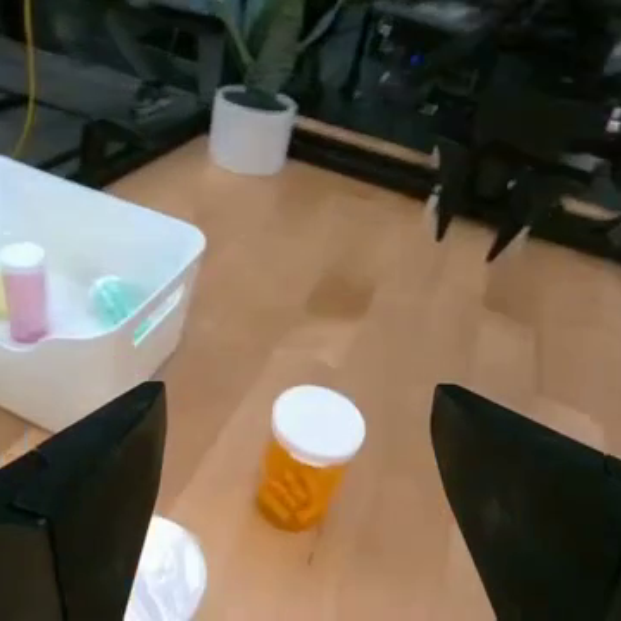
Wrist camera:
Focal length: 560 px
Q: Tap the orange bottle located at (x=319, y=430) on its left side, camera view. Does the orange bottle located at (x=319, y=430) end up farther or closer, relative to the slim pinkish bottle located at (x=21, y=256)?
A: farther
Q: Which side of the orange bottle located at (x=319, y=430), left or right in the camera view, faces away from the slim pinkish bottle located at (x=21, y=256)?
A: right
